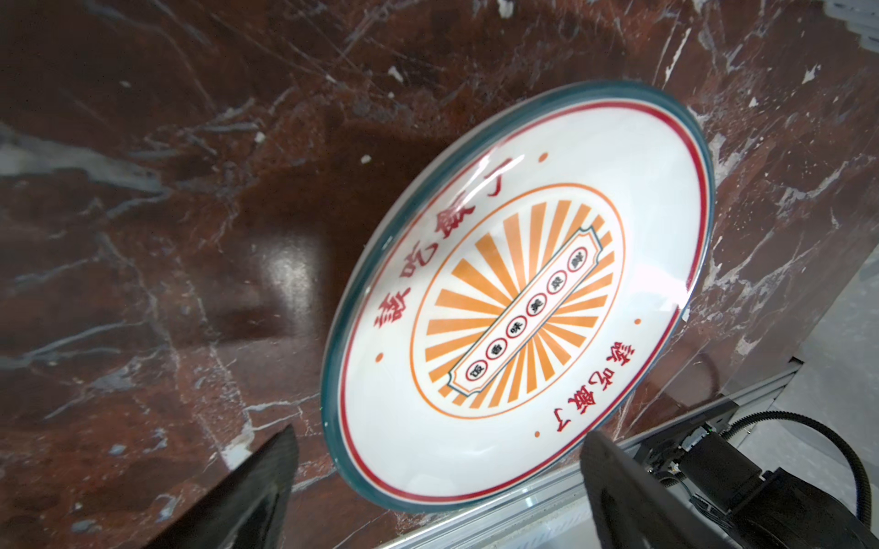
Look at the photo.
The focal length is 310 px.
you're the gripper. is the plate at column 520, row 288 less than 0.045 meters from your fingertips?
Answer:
No
